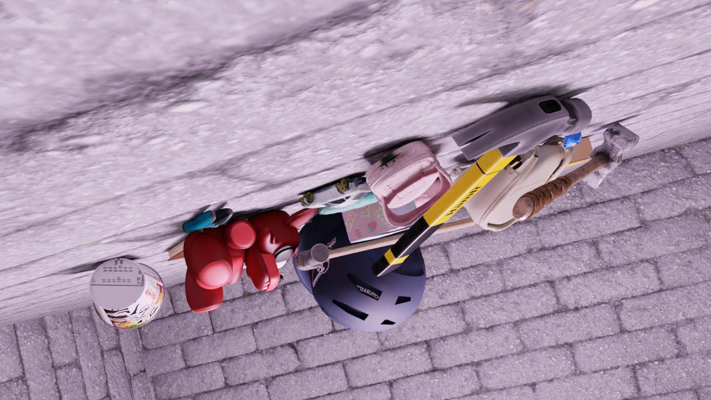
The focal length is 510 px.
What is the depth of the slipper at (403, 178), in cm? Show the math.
Edge pixels: (386, 220), (449, 174)
Real size parallel to the image plane ≈ 9.4 cm
Apparent size = √((449 − 386)² + (220 − 174)²) = 78 px
Distance from the camera = focal length × real size / apparent size = 510 × 9.4 / 78 = 61.5 cm
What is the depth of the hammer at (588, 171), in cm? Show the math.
Edge pixels: (519, 221), (631, 131)
Real size parallel to the image plane ≈ 22.2 cm
Apparent size = √((631 − 519)² + (221 − 131)²) = 144 px
Distance from the camera = focal length × real size / apparent size = 510 × 22.2 / 144 = 78.6 cm
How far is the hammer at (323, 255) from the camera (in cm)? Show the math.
Edge pixels: (297, 265), (469, 218)
Real size parallel to the image plane ≈ 28.6 cm
Apparent size = √((469 − 297)² + (265 − 218)²) = 178 px
Distance from the camera = focal length × real size / apparent size = 510 × 28.6 / 178 = 81.9 cm
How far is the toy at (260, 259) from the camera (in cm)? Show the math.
Edge pixels: (182, 252), (316, 213)
Real size parallel to the image plane ≈ 20.7 cm
Apparent size = √((316 − 182)² + (252 − 213)²) = 140 px
Distance from the camera = focal length × real size / apparent size = 510 × 20.7 / 140 = 75.4 cm
